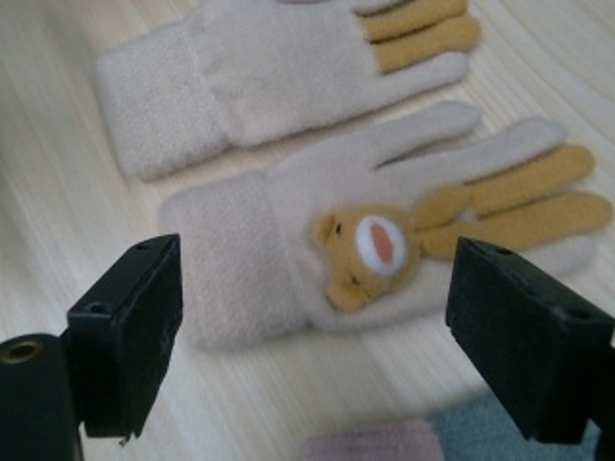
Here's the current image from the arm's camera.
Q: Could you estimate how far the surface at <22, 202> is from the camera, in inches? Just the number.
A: 7.9
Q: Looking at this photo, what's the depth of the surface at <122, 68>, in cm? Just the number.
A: 20.4
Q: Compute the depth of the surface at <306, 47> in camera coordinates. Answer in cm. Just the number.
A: 20.6
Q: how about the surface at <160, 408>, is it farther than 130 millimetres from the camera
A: Yes
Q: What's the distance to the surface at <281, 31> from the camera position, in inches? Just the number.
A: 8.1
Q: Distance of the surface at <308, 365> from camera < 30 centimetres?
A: Yes
